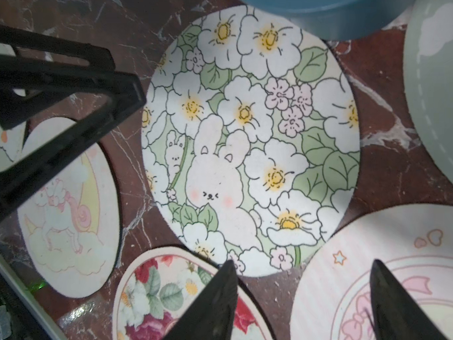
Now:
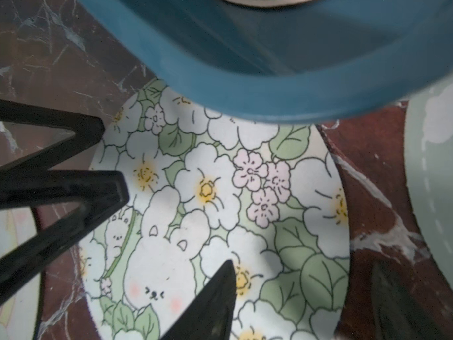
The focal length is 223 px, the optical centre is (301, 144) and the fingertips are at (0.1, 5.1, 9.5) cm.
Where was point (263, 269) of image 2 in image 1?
[293, 167]
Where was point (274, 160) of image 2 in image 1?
[298, 83]
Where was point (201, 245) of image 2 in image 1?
[244, 156]
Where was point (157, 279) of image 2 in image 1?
[212, 184]
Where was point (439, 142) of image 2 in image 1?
[431, 55]
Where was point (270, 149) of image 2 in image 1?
[295, 74]
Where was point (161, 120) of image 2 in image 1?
[201, 60]
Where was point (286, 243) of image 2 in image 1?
[311, 146]
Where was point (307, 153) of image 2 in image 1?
[325, 74]
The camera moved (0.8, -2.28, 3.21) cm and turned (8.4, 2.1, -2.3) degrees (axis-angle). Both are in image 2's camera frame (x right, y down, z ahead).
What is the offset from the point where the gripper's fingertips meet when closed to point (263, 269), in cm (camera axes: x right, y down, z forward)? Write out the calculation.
In image 1: (293, 167)
Lens distortion: small, but non-square pixels can throw off triangulation
Depth ≈ 11.3 cm
Right of the camera ≈ -1.9 cm
Down from the camera ≈ 5.9 cm
Offset = (right, down, depth) − fingertips = (-1.9, 5.9, 11.3) − (0.1, 5.1, 9.5) = (-2.0, 0.8, 1.8) cm
Would closing now pinch that exact spot? maybe
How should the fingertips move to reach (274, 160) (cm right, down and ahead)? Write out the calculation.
In image 1: (298, 83)
Lens distortion: small, but non-square pixels can throw off triangulation
Depth ≈ 11.7 cm
Right of the camera = (x − centre x) × depth ÷ focal length = (274 − 301) × 11.7 ÷ 223 = -1.4 cm
Down from the camera = (y − centre y) × depth ÷ focal length = (160 − 144) × 11.7 ÷ 223 = 0.8 cm
Offset = (right, down, depth) − fingertips = (-1.4, 0.8, 11.7) − (0.1, 5.1, 9.5) = (-1.5, -4.3, 2.2) cm
Would closing now pinch that exact spot? no
